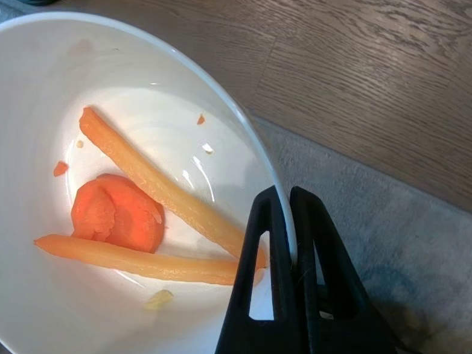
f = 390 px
How wide is the scraps at pixel (118, 214) where the fingers would close on it?
(a) 35 millimetres
(b) 11 millimetres
(c) 19 millimetres
(d) 6 millimetres
a

Checking: how far is the scraps at pixel (118, 214) from the dish at pixel (19, 277)?
(a) 42 millimetres
(b) 13 millimetres
(c) 24 millimetres
a

Camera-to-dish at pixel (19, 277) range?
(a) 142 millimetres
(b) 71 millimetres
(c) 283 millimetres
(d) 564 millimetres
a

